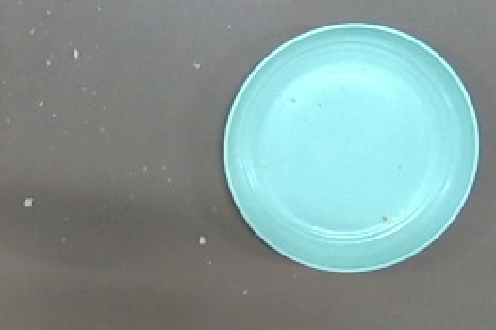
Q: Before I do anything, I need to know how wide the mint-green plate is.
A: Roughly 19.7 cm.
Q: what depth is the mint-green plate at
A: It's 58.6 cm away.
